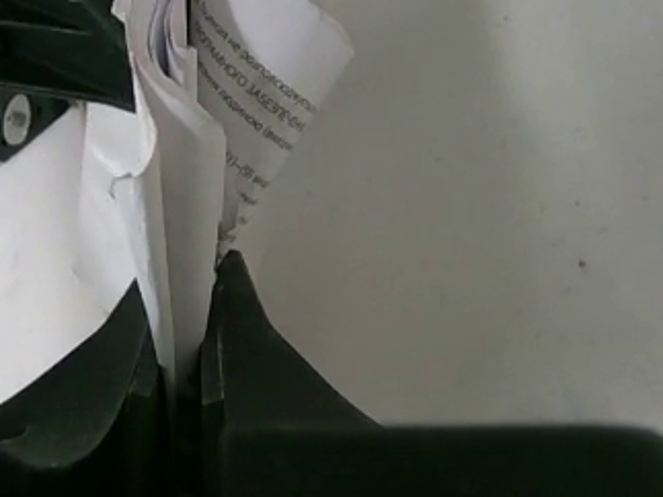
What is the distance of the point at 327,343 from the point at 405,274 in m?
0.042

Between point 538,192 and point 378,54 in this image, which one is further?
point 378,54

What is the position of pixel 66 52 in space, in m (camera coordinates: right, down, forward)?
(-0.079, -0.058, 0.230)

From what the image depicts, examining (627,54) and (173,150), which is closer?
(173,150)

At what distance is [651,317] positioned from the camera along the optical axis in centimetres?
23.0

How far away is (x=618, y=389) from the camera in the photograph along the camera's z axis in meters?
0.234

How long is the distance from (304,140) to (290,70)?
0.183 meters

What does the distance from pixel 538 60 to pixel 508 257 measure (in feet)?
0.201

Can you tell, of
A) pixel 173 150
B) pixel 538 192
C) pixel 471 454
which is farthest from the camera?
pixel 538 192

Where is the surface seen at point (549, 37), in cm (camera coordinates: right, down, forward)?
(6.6, -6.5, 25.2)

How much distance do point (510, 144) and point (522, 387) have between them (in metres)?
0.073

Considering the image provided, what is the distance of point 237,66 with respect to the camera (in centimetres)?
13.0

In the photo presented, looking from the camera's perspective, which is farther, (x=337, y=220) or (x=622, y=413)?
(x=337, y=220)

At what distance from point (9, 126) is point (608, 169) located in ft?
1.120

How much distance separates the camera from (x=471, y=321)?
263mm

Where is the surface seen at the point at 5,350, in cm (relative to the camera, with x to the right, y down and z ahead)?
(-18.5, 5.8, 44.8)

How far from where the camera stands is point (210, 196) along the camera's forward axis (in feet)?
0.391

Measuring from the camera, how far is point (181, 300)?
0.369 feet

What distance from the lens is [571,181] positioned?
9.67 inches

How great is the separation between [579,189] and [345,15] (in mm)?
114

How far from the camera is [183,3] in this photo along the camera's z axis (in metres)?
0.126

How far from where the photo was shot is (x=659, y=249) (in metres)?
0.229

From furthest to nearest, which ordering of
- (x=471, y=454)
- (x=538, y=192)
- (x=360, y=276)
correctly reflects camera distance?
(x=360, y=276) > (x=538, y=192) > (x=471, y=454)
